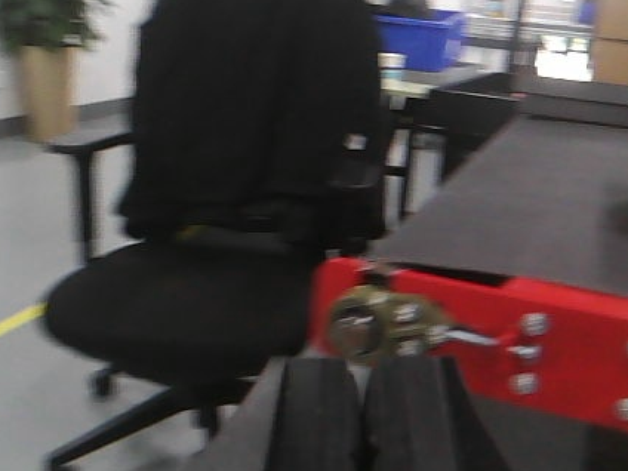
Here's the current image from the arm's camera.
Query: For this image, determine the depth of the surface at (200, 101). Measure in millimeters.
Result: 1579 millimeters
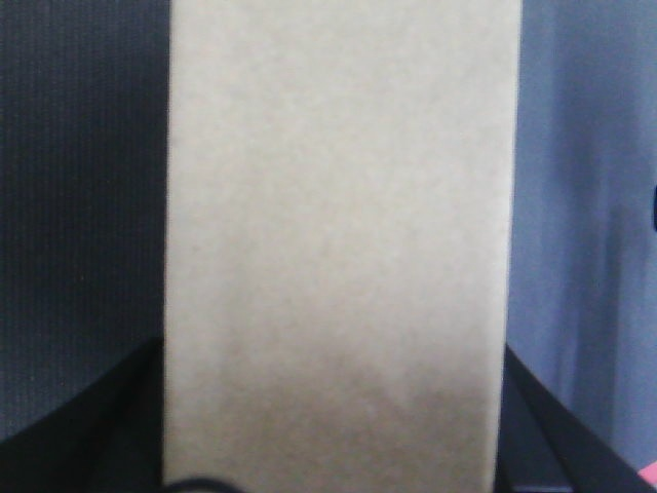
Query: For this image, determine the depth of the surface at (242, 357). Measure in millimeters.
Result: 70 millimeters
